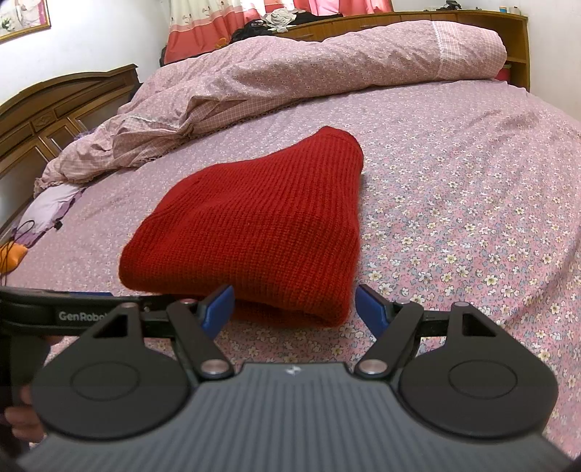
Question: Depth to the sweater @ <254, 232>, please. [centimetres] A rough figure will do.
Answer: 19 cm

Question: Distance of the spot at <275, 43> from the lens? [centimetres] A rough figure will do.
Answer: 114 cm

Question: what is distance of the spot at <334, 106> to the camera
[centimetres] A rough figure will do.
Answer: 62 cm

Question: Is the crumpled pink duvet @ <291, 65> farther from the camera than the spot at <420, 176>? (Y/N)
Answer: Y

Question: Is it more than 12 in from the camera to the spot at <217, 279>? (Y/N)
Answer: N

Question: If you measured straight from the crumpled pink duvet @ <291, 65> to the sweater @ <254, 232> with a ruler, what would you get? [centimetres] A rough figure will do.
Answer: 62 cm

